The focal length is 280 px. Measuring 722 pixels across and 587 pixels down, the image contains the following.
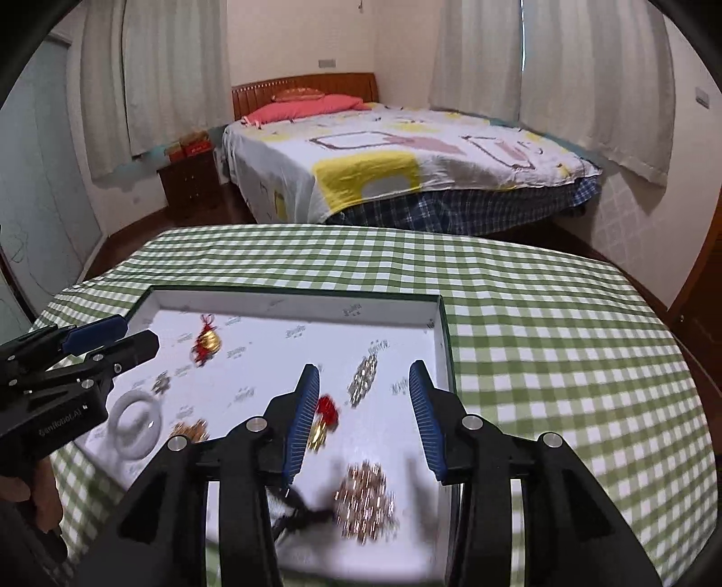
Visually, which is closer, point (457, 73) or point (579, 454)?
point (579, 454)

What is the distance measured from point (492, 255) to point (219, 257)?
0.414m

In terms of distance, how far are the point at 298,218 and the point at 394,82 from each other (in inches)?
93.38

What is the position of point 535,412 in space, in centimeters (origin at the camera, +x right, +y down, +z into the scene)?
(13.4, 8.7, 17.6)

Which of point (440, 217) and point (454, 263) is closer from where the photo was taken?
point (454, 263)

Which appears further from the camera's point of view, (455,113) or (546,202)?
(455,113)

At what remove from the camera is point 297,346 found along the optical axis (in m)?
0.237

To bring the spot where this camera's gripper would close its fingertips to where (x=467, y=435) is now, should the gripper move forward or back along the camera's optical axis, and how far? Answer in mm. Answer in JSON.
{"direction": "back", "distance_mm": 58}

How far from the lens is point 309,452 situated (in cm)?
16.6

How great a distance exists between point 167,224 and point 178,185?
366 millimetres

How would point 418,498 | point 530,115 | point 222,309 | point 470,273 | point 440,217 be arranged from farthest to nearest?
point 530,115 > point 440,217 > point 470,273 > point 222,309 > point 418,498

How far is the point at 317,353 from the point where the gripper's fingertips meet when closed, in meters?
0.110

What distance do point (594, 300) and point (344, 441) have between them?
1.114ft

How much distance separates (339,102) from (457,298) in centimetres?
210.1

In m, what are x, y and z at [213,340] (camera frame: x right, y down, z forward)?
(-0.143, 0.036, 0.233)

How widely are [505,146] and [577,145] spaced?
0.629 meters

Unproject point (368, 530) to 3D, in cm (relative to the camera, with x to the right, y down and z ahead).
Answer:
(0.2, 13.4, 12.2)

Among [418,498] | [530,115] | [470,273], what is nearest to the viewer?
[418,498]

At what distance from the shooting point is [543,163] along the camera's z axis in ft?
2.582

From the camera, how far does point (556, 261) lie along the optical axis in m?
0.354

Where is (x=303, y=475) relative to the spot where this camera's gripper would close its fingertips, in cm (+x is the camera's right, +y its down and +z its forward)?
(-4.1, 7.8, 2.5)

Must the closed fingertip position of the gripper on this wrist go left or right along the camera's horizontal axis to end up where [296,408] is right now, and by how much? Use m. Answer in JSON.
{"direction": "left", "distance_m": 0.023}

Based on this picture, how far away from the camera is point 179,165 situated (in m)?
1.500

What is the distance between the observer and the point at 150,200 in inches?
69.15

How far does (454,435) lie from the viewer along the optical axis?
0.242 ft

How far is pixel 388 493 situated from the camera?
0.143m

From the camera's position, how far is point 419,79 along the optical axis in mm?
1696
